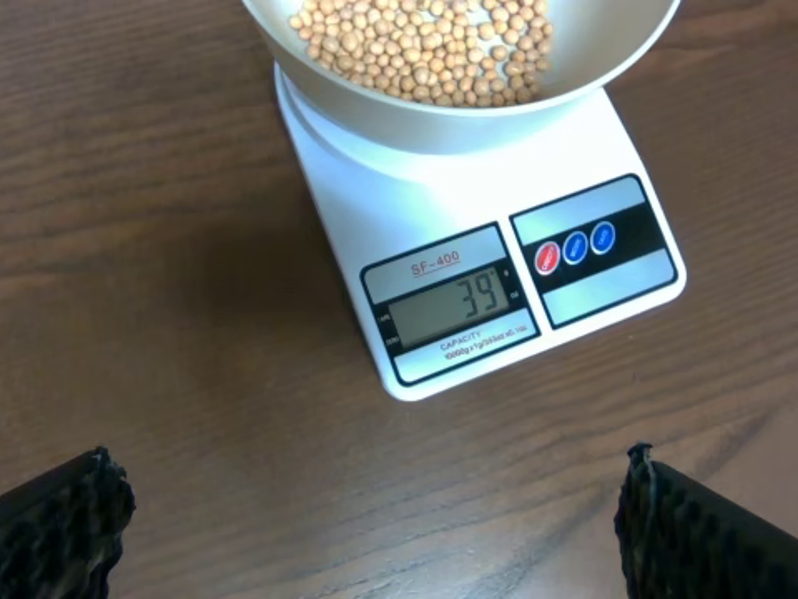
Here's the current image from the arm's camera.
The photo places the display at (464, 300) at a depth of 24cm.
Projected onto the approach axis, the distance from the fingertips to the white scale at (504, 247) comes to 16cm.
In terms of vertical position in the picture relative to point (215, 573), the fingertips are further up.
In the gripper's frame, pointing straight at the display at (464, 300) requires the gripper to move down.
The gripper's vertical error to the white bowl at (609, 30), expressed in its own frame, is 7cm up.
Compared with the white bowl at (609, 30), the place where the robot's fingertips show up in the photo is lower.
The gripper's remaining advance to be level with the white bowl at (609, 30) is 17cm.
